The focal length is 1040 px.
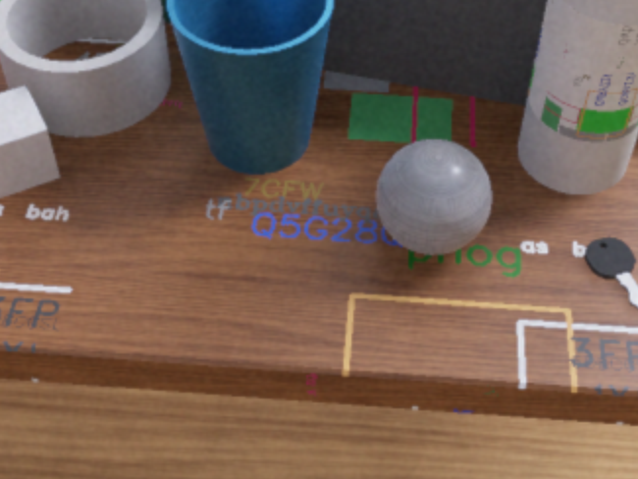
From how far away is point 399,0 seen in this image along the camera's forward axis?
21.99 inches

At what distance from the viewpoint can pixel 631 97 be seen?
498 millimetres

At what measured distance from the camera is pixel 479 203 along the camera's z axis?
0.492m

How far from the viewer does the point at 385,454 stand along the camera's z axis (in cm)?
119.5

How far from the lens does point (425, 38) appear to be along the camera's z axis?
574 mm
